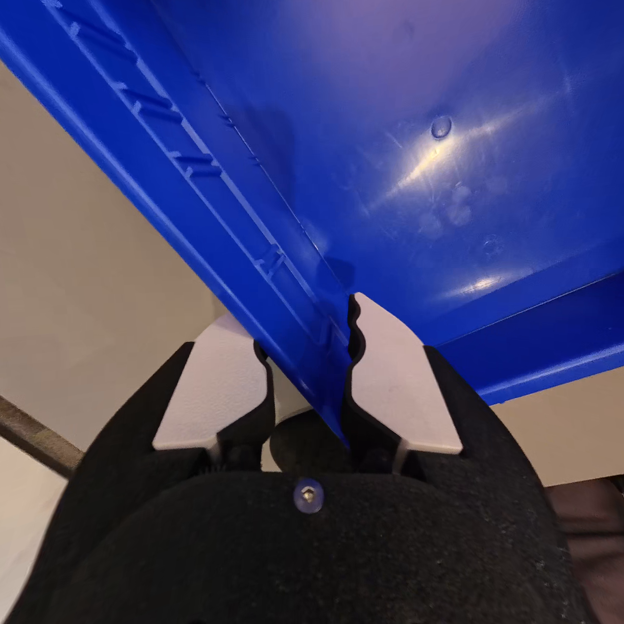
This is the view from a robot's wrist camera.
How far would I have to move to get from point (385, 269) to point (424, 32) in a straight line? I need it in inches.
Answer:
4.4 in
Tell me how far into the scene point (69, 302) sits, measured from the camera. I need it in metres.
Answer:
0.228 m
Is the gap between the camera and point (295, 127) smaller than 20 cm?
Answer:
yes
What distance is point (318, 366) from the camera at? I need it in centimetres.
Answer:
12.0 cm
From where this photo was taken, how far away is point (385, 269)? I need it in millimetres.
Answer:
173 mm
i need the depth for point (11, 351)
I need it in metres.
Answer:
0.268 m
